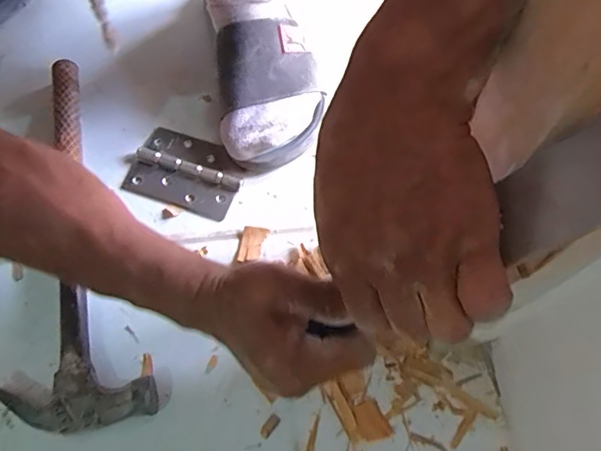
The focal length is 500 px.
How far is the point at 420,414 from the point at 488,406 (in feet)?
0.169

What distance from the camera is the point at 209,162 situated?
18.16 inches

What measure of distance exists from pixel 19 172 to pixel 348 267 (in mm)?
220

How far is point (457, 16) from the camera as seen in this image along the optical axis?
204 millimetres

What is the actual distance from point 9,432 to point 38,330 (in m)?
0.077

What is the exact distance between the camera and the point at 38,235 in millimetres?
292

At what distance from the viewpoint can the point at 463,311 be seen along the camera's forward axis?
222 mm

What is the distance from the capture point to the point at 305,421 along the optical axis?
37.3 centimetres

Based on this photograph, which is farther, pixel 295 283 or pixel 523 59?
pixel 295 283

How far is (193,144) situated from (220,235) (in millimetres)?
99

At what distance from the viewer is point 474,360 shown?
1.301 feet

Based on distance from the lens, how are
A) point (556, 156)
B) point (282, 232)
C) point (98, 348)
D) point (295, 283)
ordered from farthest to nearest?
point (282, 232), point (98, 348), point (295, 283), point (556, 156)

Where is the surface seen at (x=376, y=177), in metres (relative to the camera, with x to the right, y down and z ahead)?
(0.032, -0.021, 0.218)

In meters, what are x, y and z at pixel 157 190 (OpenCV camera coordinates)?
(-0.131, -0.033, 0.450)

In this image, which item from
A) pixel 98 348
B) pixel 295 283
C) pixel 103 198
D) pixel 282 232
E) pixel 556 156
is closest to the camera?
pixel 556 156

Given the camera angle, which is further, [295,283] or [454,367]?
[454,367]

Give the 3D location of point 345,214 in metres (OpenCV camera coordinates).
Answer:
(0.020, -0.005, 0.225)

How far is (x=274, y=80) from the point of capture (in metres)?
0.455

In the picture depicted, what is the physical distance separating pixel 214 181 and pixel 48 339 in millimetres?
192

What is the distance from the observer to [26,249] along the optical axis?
29.6 centimetres

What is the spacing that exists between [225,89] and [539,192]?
312 millimetres

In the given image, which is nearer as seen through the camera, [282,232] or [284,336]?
[284,336]

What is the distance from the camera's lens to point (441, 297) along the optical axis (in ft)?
0.728
